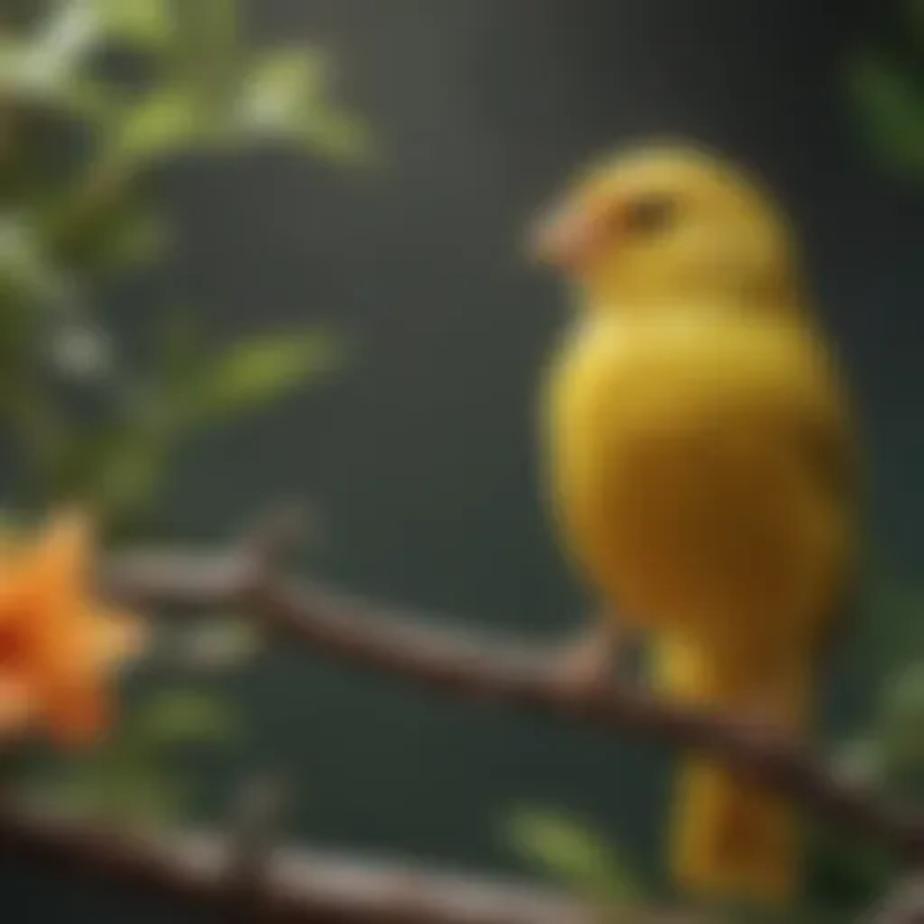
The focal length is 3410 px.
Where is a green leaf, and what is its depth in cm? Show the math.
Location: (258, 374)
Edge pixels: (183, 405), (334, 343)
Size in the image = √((334 − 183)² + (405 − 343)²) = 163 px
Real size ≈ 2.8 cm
Distance = focal length × real size / size in the image = 3410 × 2.8 / 163 = 58.6 cm
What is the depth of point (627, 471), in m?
0.550
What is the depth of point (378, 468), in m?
0.615
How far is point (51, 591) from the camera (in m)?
0.530
